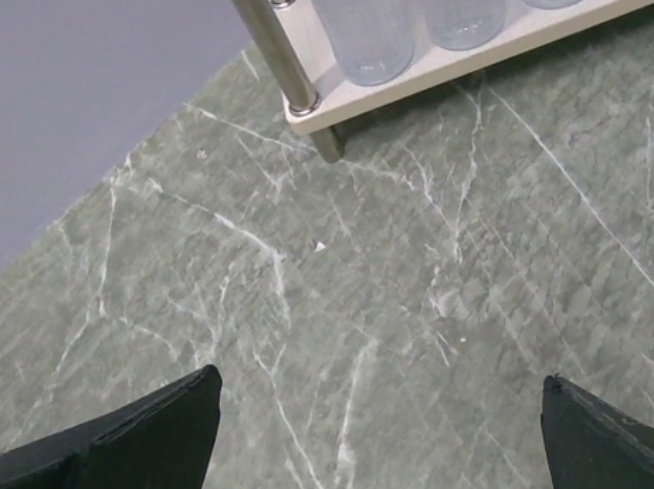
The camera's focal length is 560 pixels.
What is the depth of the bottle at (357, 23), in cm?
44.2
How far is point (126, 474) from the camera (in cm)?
10.0
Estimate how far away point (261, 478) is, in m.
0.41
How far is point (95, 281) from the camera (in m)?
0.55
